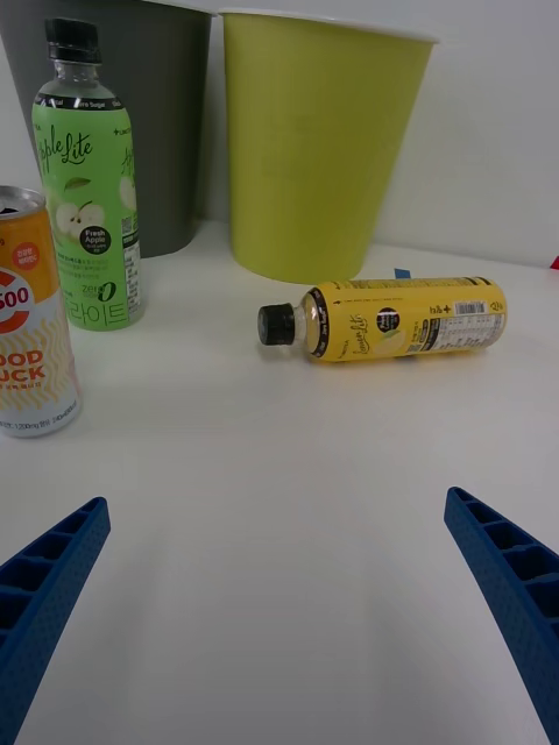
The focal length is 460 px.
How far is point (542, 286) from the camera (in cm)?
56.8
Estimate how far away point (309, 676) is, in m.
0.185
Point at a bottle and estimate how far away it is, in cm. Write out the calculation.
Position in the image: (84, 143)
Endpoints: (42, 180), (133, 166)
Span in pixels = √((133 - 42)² + (180 - 166)²) = 92 px
Real span ≈ 6.2 cm
Distance = focal length × real span / span in pixels = 460 × 6.2 / 92 = 31.0 cm
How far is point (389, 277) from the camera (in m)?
0.537
